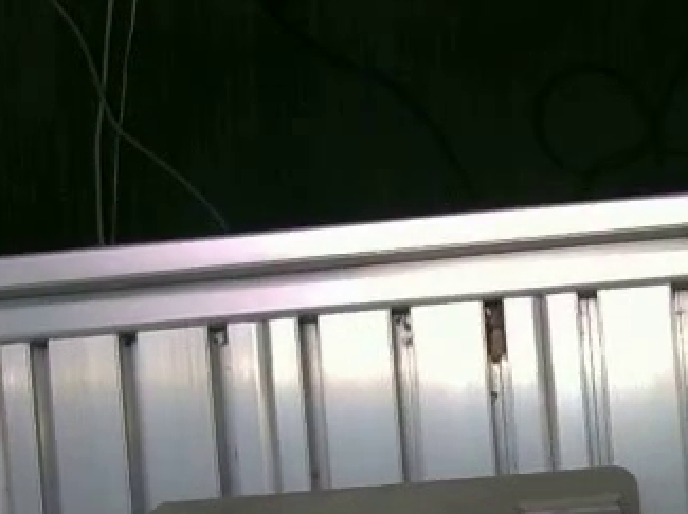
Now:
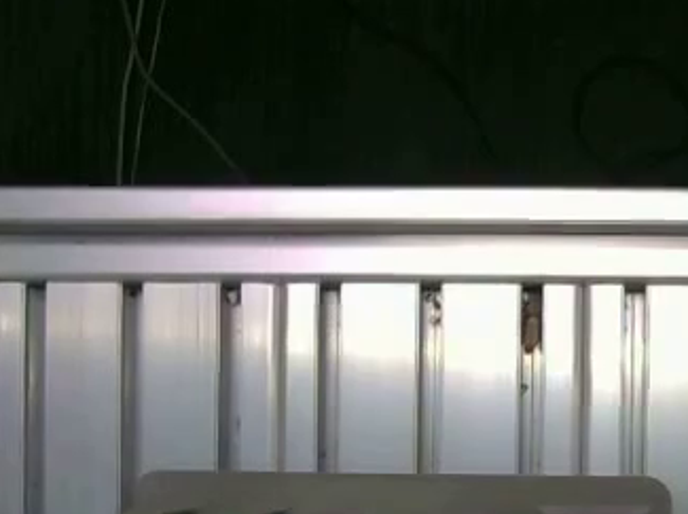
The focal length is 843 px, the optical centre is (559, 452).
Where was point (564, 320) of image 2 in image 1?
[524, 330]
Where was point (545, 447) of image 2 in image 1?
[518, 448]
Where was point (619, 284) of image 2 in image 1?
[572, 292]
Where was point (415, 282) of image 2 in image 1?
[386, 308]
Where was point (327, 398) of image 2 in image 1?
[314, 423]
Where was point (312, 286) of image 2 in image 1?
[291, 321]
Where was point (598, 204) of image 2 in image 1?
[545, 220]
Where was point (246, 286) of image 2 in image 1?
[231, 326]
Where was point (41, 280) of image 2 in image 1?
[42, 339]
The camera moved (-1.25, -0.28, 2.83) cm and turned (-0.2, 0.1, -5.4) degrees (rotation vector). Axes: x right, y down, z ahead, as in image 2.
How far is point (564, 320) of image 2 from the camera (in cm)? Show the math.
Match in image 1: (524, 330)
Lens distortion: small
Without the rotation = (524, 330) rotated by (0.2, -0.1, 5.4) degrees = (534, 324)
Disparity in x = 534 − 564 = -30 px
Pixels from centre = 534 − 559 = -25 px
Depth = (focal length × move right − pixels from centre × move ahead) ÷ disparity = (843 × (-1.25) − (-25) × 2.83) ÷ (-30) = (-1053.75 − (-70.75)) ÷ (-30) = -983 ÷ (-30) = 32.8 cm
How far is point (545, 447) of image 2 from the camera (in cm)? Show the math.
Match in image 1: (518, 448)
Lens distortion: small
Without the rotation = (518, 448) rotated by (0.2, -0.1, 5.4) degrees = (517, 441)
Disparity in x = 517 − 545 = -28 px
Pixels from centre = 517 − 559 = -42 px
Depth = (focal length × move right − pixels from centre × move ahead) ÷ disparity = (843 × (-1.25) − (-42) × 2.83) ÷ (-28) = (-1053.75 − (-118.86)) ÷ (-28) = -934.89 ÷ (-28) = 33.4 cm
